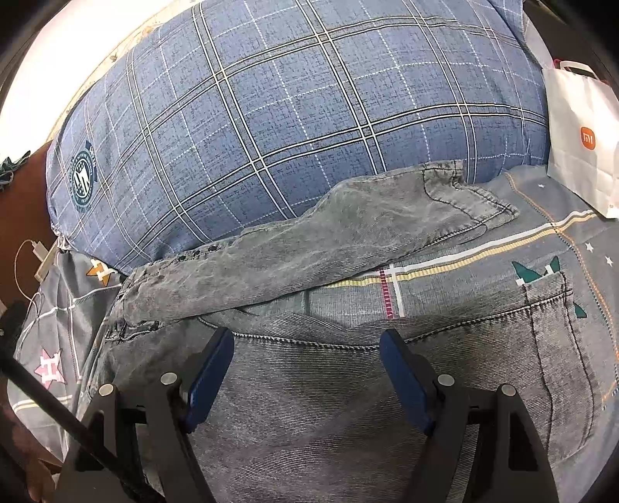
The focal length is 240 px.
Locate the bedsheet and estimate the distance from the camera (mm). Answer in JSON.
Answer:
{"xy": [503, 248], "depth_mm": 187}

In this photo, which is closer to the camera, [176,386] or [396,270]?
[176,386]

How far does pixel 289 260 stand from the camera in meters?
0.264

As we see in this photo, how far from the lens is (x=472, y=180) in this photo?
0.980 ft

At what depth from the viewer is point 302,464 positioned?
0.126m

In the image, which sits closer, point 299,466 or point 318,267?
point 299,466

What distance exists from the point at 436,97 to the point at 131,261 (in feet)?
2.127

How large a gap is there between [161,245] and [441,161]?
0.507m

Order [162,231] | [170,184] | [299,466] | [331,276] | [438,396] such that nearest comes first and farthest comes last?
[438,396] < [299,466] < [331,276] < [170,184] < [162,231]

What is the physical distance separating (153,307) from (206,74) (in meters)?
0.344

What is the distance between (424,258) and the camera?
0.718 feet

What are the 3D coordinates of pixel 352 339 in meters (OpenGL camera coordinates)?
(0.037, -0.058, -0.184)

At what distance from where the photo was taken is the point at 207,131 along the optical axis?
0.291 meters

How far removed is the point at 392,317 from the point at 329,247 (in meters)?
0.104

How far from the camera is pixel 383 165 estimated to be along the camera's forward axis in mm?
307

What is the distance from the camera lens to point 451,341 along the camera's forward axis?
0.145 m

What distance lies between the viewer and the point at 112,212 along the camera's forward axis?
0.361m

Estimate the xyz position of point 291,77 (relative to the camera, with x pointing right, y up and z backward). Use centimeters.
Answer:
(-2.0, 25.8, -24.8)

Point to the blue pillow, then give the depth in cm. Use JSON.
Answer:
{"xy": [294, 108], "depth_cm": 27.2}
